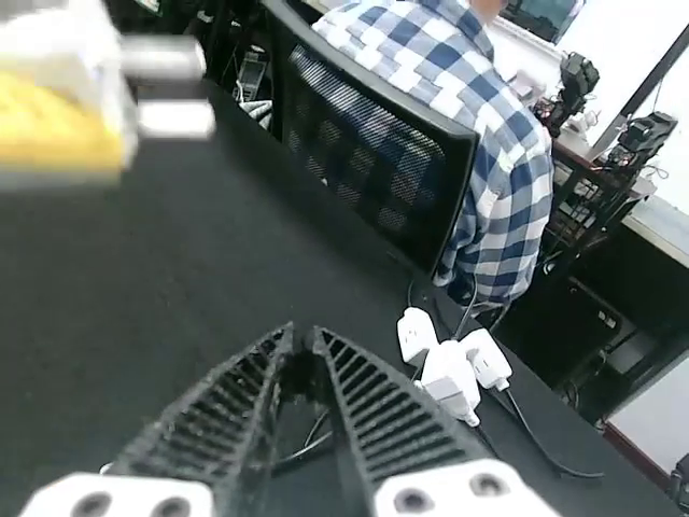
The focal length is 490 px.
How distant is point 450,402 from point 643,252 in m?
1.17

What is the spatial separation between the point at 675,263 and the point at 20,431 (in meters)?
1.46

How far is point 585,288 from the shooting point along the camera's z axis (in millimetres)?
1436

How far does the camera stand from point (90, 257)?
38.3 cm

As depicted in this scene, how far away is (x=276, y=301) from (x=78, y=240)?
167mm

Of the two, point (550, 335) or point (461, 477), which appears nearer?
point (461, 477)

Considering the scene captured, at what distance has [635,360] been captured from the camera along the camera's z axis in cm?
142.0

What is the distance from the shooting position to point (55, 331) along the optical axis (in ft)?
1.06

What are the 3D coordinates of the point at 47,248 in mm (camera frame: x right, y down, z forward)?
(-221, -4, 373)

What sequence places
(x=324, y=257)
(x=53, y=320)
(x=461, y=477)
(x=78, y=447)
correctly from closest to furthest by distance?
(x=461, y=477)
(x=78, y=447)
(x=53, y=320)
(x=324, y=257)

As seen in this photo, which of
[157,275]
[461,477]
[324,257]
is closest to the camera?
[461,477]

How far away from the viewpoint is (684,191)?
135.4 centimetres

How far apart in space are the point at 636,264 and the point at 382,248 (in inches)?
42.12

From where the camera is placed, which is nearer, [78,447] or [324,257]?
[78,447]

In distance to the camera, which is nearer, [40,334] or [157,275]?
[40,334]

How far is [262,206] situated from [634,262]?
1205 millimetres

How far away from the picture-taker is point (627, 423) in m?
1.45

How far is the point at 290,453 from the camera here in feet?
1.06

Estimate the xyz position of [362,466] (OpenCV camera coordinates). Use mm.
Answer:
(4, 36, 84)

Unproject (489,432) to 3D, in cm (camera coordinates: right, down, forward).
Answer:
(12.8, 15.2, 41.8)

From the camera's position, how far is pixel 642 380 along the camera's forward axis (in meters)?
1.40

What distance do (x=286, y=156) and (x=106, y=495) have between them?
615 millimetres

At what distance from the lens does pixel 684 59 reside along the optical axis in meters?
1.33
